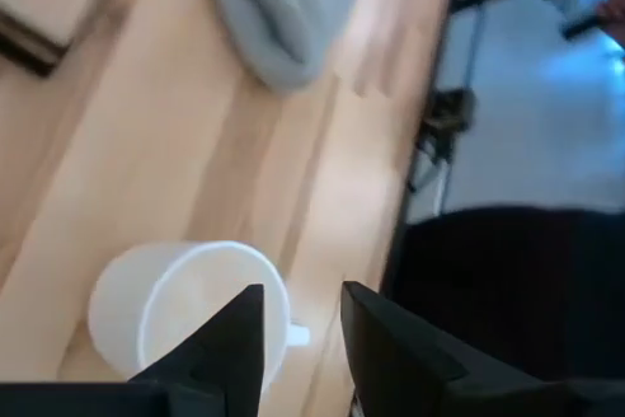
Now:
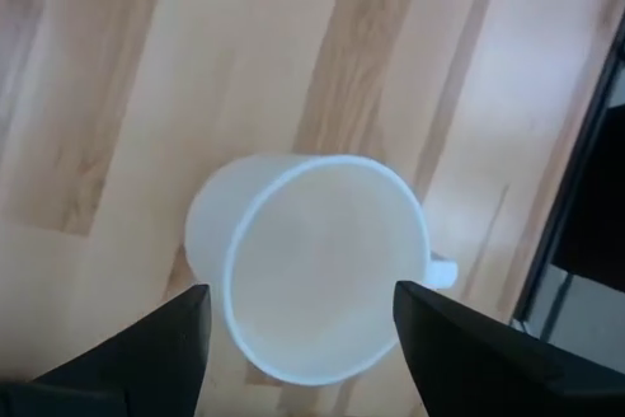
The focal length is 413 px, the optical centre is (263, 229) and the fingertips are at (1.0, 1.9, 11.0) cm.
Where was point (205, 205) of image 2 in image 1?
[110, 282]
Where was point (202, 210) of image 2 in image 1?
[108, 286]
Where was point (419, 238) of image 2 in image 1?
[282, 306]
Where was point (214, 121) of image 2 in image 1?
[119, 214]
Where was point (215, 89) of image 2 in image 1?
[121, 190]
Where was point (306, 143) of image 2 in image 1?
[195, 235]
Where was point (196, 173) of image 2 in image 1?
[99, 256]
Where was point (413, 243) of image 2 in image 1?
[277, 311]
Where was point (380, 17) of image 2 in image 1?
[250, 148]
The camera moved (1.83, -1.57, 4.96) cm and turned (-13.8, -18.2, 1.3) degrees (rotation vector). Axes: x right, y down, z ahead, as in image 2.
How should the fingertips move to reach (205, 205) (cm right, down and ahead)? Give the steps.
Same point in image 1: (110, 282)
Lens distortion: small
Corrected for the turn = (110, 282) rotated by (13.8, 18.2, -1.3) degrees = (248, 183)
Disparity in x = 248 - 205 = 43 px
Pixels from centre = 248 - 263 = -15 px
Depth = (focal length · move right - pixels from centre · move ahead) / disparity = (413 · 1.83 - (-15) · 4.96) / 43 = (755.79 - (-74.4)) / 43 = 830.19 / 43 = 19.3 cm
Right of the camera = (x - centre x) · depth / focal length = (205 - 263) · 19.3 / 413 = -2.7 cm
Down from the camera = (y - centre y) · depth / focal length = (205 - 229) · 19.3 / 413 = -1.1 cm
From the fingertips = (right, down, depth) - fingertips = (-2.7, -1.1, 19.3) - (1.0, 1.9, 11.0) = (-3.7, -3.0, 8.3) cm
If I closed now, would that point be between the fingertips? no
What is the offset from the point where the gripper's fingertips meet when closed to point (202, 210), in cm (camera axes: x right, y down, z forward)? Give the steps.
Same point in image 1: (108, 286)
Lens distortion: small
Corrected for the turn = (108, 286) rotated by (13.8, 18.2, -1.3) degrees = (247, 187)
Disparity in x = 247 - 202 = 45 px
Pixels from centre = 247 - 263 = -16 px
Depth = (focal length · move right - pixels from centre · move ahead) / disparity = (413 · 1.83 - (-16) · 4.96) / 45 = (755.79 - (-79.36)) / 45 = 835.15 / 45 = 18.6 cm
Right of the camera = (x - centre x) · depth / focal length = (202 - 263) · 18.6 / 413 = -2.7 cm
Down from the camera = (y - centre y) · depth / focal length = (210 - 229) · 18.6 / 413 = -0.9 cm
From the fingertips = (right, down, depth) - fingertips = (-2.7, -0.9, 18.6) - (1.0, 1.9, 11.0) = (-3.7, -2.8, 7.6) cm
If I closed now, would that point be between the fingertips? no
